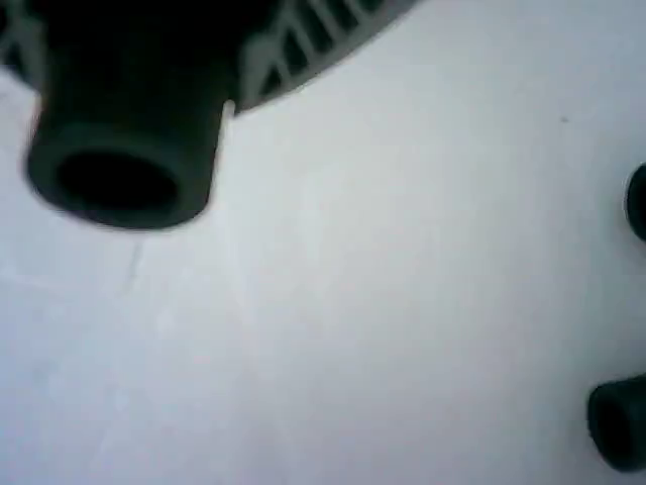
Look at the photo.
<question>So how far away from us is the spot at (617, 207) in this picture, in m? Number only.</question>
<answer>0.207</answer>
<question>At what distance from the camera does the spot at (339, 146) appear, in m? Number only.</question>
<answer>0.213</answer>
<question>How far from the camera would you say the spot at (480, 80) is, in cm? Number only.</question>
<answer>19.9</answer>
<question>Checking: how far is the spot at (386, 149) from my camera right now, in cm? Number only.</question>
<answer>21.1</answer>
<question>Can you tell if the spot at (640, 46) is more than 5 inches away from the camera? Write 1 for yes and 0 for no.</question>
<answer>1</answer>
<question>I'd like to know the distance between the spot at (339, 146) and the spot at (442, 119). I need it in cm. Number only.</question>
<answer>4.7</answer>
